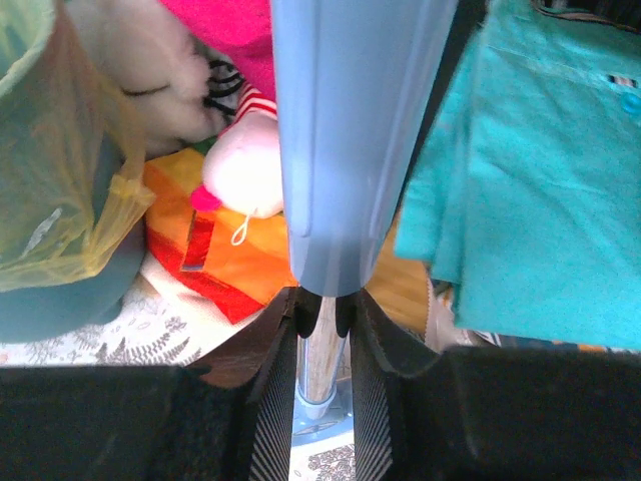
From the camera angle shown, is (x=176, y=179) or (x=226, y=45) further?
(x=176, y=179)

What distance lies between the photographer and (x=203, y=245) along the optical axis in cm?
40.7

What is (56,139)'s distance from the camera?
23.6 centimetres

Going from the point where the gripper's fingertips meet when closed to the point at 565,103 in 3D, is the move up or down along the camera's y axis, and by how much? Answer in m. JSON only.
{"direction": "up", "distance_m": 0.101}

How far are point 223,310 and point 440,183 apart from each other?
24.3cm

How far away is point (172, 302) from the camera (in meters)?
0.388

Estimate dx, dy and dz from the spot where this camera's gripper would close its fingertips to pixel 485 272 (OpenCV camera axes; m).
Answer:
(0.081, -0.005, 0.043)

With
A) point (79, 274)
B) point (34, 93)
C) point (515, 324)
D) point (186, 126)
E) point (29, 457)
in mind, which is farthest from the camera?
point (186, 126)

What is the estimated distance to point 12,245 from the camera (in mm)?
243

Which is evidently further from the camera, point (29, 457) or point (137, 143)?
point (137, 143)

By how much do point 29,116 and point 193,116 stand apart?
276 millimetres

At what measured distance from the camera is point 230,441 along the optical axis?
0.100ft

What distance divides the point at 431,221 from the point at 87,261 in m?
0.252

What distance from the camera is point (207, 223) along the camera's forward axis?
1.383 feet

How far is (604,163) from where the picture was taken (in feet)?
0.677

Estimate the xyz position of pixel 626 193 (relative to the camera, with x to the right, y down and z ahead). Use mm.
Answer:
(159, -27, 200)

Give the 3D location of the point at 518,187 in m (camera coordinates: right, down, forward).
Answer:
(0.103, -0.030, 0.202)

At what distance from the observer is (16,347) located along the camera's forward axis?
1.283 ft

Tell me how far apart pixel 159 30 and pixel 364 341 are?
40.5 cm

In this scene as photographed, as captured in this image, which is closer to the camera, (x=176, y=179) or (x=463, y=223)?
(x=463, y=223)

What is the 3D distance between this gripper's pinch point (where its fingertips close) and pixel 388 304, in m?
0.283

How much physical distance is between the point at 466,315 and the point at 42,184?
10.13 inches

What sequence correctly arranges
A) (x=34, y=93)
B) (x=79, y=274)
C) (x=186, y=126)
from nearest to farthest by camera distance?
(x=34, y=93), (x=79, y=274), (x=186, y=126)

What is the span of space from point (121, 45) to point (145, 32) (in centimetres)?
2.6

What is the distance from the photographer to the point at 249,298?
0.377 metres

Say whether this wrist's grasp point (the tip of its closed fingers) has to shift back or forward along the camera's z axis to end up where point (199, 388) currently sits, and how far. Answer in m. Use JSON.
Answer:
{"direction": "back", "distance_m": 0.116}

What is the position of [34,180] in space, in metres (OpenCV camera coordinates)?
(-0.172, -0.039, 0.230)
